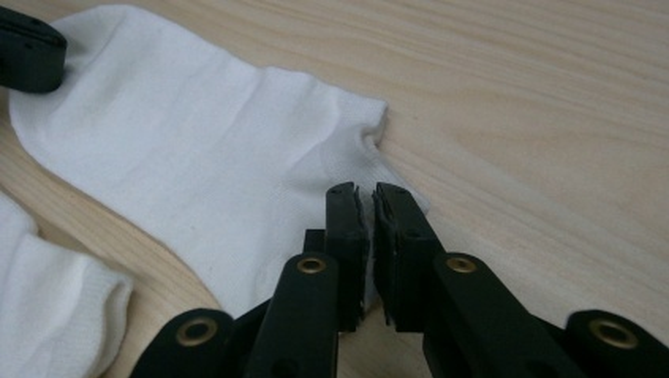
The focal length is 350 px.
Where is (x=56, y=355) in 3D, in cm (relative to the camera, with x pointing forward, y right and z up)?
(10.1, -8.2, -4.9)

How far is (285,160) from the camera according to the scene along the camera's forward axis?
0.11m

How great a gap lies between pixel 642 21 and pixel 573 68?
41 mm

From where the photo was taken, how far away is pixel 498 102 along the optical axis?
0.13 m

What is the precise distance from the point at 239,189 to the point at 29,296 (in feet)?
0.25

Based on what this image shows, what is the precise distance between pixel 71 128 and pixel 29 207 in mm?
34

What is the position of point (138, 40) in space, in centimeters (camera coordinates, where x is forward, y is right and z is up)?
(15.5, -8.9, 6.8)

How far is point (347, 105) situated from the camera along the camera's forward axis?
12.2 centimetres

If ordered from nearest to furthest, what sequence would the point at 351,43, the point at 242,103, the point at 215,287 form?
the point at 215,287
the point at 242,103
the point at 351,43

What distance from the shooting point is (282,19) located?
6.48 inches

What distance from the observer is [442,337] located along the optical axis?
6.4 centimetres

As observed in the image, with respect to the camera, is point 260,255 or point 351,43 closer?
point 260,255

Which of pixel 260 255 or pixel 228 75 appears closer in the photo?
pixel 260 255

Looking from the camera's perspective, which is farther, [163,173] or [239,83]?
[239,83]

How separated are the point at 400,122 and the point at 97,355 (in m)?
0.12

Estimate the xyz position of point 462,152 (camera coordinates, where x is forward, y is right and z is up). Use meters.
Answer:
(0.125, 0.047, 0.013)

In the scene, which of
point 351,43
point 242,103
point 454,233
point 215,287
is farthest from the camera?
point 351,43

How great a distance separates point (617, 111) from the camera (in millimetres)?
126

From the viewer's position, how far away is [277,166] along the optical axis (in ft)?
0.37

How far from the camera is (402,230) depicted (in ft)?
0.25

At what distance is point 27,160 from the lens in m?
0.13

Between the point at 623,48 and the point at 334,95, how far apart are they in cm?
12.1

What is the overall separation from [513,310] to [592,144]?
0.10 meters
